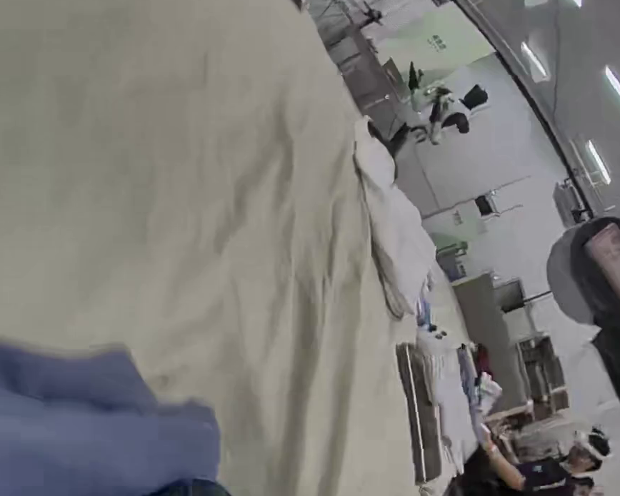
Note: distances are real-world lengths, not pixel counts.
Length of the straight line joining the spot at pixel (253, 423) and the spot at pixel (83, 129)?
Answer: About 16.1 centimetres
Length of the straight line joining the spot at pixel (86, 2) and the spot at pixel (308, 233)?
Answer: About 22.7 centimetres
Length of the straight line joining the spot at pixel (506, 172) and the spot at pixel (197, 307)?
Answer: About 531.3 centimetres
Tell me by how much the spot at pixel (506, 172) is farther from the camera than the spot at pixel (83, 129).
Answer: About 461.1 centimetres
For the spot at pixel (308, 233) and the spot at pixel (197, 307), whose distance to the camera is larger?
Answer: The spot at pixel (308, 233)
